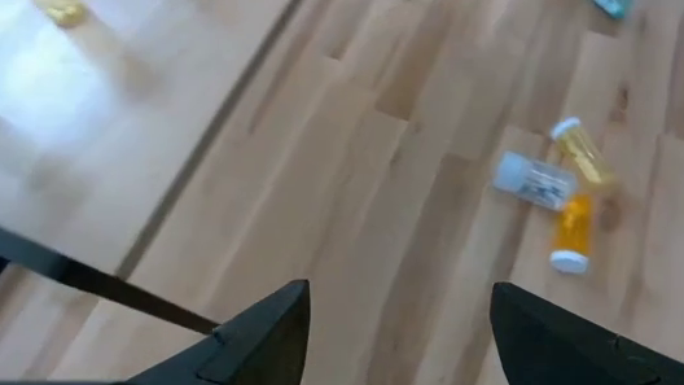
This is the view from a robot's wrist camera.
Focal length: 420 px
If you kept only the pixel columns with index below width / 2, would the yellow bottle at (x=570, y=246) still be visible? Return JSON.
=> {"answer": "no"}
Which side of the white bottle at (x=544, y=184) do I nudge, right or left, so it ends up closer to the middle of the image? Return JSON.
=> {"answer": "right"}
